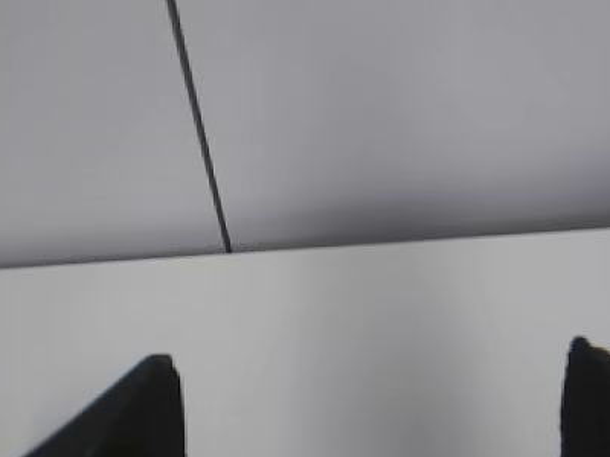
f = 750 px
**Question:** how far away is the spot at (84, 227) from the camera in this shot
Tell me briefly.
**Answer:** Close to 50.0 centimetres.

**Question:** Please report the distance between the lens and the spot at (407, 424). Tell me briefly.
**Answer:** Approximately 42.5 centimetres.

**Question:** Length of the straight line joining the spot at (84, 227) and the spot at (311, 345)? Tell me briefly.
**Answer:** The distance is about 16.7 centimetres.

**Question:** How far into the scene is the spot at (311, 345), counting from the camera? Tell me briefly.
**Answer:** It's roughly 45.7 centimetres from the lens.

**Question:** Camera-wise, the spot at (415, 352) or the spot at (536, 206), which is closer? Tell me briefly.
**Answer:** The spot at (415, 352) is closest.

